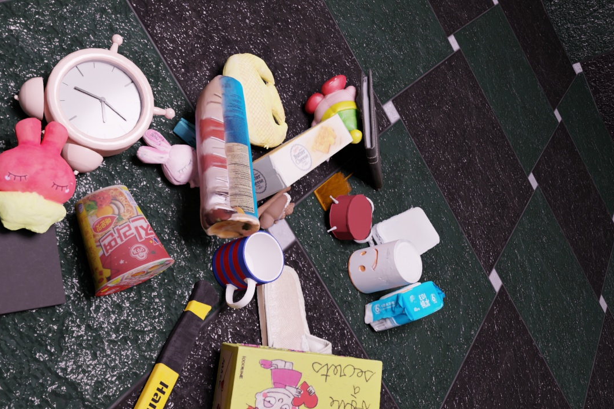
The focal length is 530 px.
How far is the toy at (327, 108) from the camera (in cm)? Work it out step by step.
Edges: (337, 75), (357, 143)
Real span ≈ 13.0 cm
Span in pixels = √((357 − 337)² + (143 − 75)²) = 71 px
Distance from the camera = focal length × real span / span in pixels = 530 × 13.0 / 71 = 97.0 cm
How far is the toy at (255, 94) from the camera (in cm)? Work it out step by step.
Edges: (239, 54), (276, 146)
Real span ≈ 16.6 cm
Span in pixels = √((276 − 239)² + (146 − 54)²) = 99 px
Distance from the camera = focal length × real span / span in pixels = 530 × 16.6 / 99 = 88.9 cm
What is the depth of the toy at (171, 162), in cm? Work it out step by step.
Edges: (136, 151), (199, 180)
Real span ≈ 9.8 cm
Span in pixels = √((199 − 136)² + (180 − 151)²) = 69 px
Distance from the camera = focal length × real span / span in pixels = 530 × 9.8 / 69 = 75.3 cm
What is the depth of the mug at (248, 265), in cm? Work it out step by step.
Edges: (216, 280), (282, 250)
Real span ≈ 10.3 cm
Span in pixels = √((282 − 216)² + (280 − 250)²) = 72 px
Distance from the camera = focal length × real span / span in pixels = 530 × 10.3 / 72 = 75.8 cm
